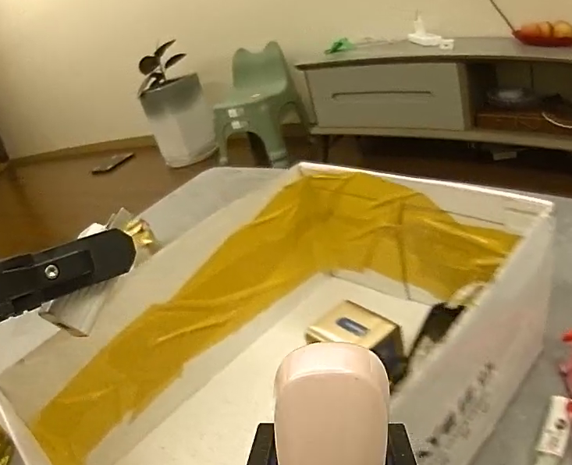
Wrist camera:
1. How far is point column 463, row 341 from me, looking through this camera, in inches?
7.7 inches
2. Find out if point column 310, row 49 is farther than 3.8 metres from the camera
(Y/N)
N
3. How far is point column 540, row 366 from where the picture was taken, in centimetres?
30.3 centimetres
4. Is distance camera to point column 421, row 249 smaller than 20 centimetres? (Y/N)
N
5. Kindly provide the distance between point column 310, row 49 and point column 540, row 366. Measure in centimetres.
200.5 centimetres
